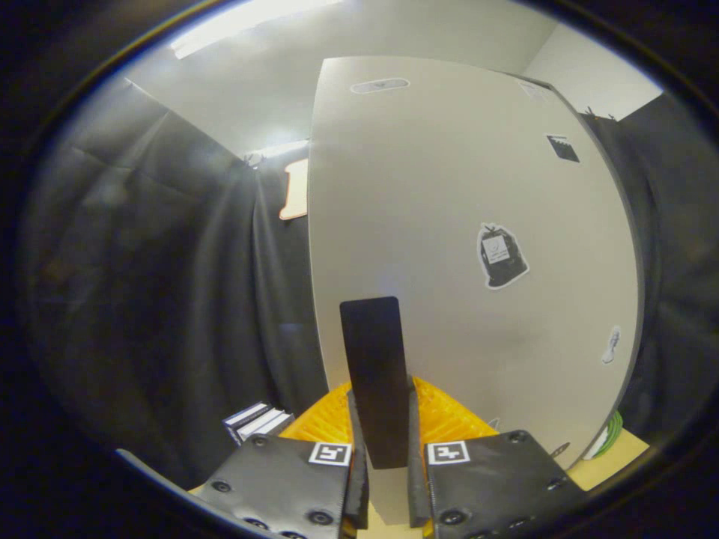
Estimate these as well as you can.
Does the camera see the point at column 298, row 443 from a shorter distance than the point at column 261, row 253? Return a boolean. Answer: True
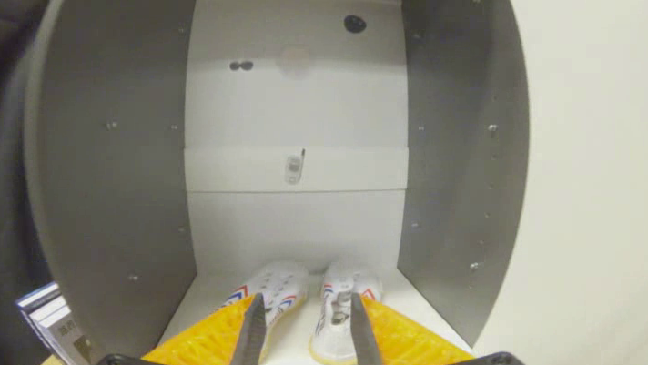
Does the camera see the point at column 155, row 114 from a shorter distance than the point at column 557, row 186? Return a boolean. Answer: False
